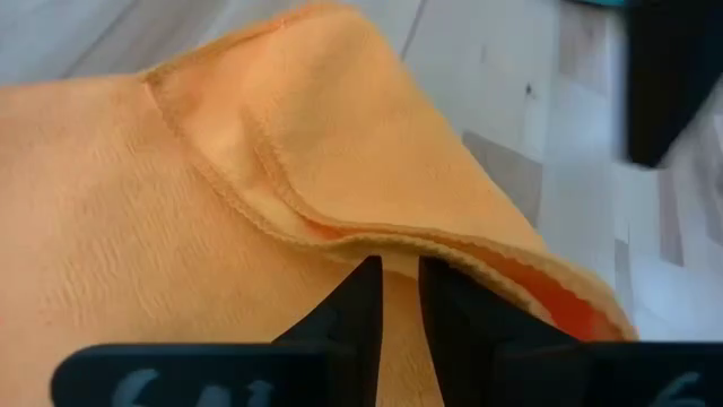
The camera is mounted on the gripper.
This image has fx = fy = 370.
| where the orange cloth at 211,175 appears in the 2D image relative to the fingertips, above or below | above |
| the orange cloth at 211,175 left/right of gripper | left |
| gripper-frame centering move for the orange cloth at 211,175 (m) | 0.065 left and 0.021 up |
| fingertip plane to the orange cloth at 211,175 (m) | 0.031 |
